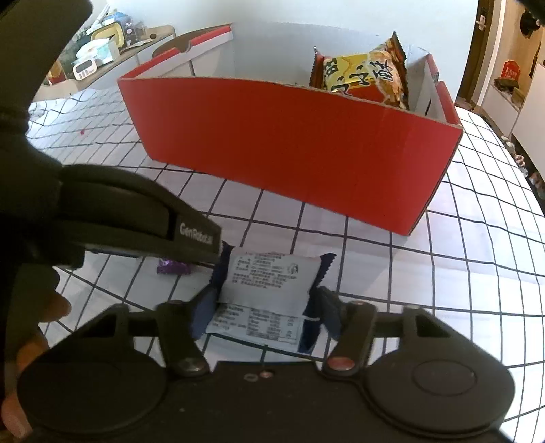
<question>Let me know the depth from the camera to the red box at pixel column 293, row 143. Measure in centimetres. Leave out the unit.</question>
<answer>15.7</answer>
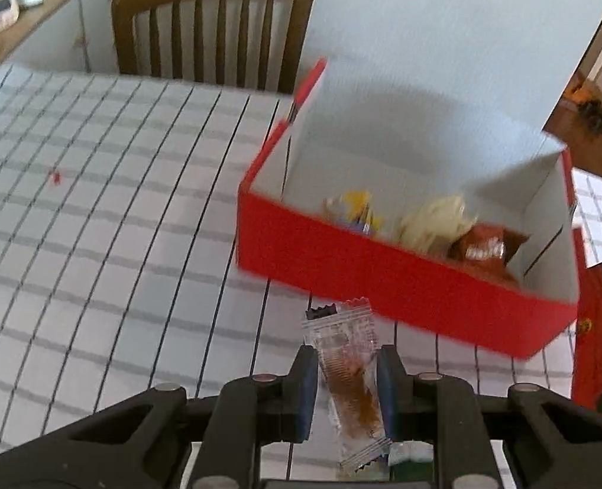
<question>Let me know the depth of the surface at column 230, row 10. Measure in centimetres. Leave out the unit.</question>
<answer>89.7</answer>
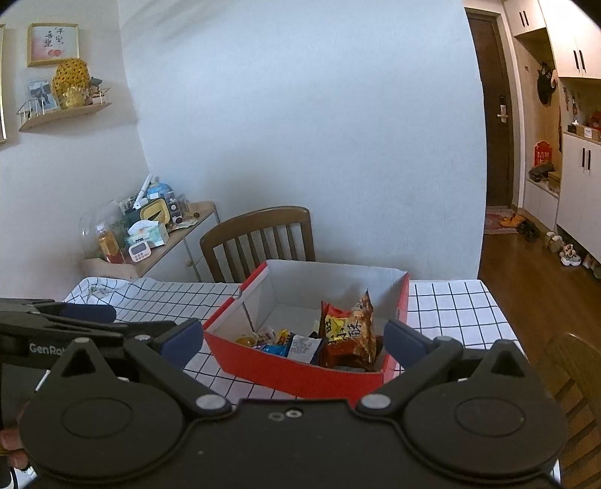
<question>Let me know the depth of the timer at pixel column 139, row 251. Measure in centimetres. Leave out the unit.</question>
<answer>88.8</answer>
